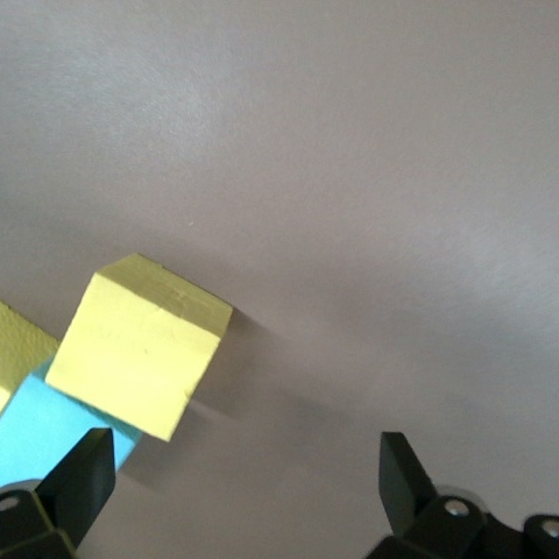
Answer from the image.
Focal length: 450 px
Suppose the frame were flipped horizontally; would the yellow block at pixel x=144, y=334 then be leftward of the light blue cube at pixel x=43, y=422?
yes

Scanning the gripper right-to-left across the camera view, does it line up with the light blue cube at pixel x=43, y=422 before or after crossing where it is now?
after

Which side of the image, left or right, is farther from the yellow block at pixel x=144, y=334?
right

